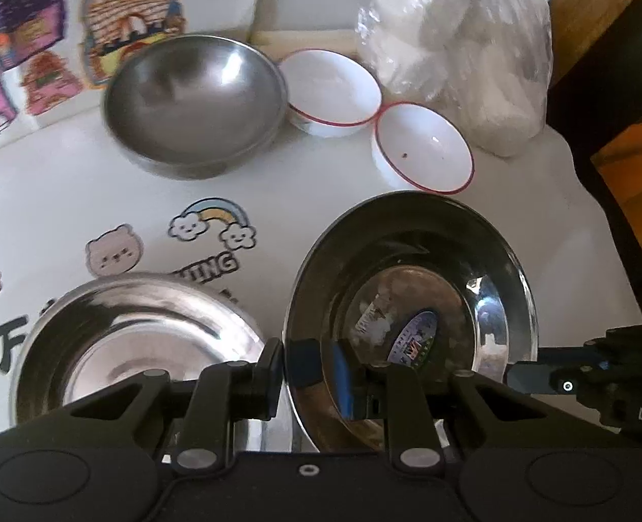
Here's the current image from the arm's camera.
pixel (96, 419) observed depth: 65 mm
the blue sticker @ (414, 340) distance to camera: 195 mm
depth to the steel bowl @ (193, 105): 255 mm
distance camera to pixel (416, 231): 192 mm
